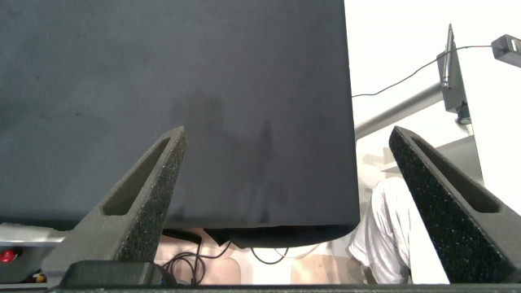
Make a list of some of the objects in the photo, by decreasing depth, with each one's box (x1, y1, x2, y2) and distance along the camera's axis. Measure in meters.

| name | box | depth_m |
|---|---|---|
| black cable | [163, 242, 231, 286] | 0.947 |
| white cloth | [348, 177, 416, 284] | 0.855 |

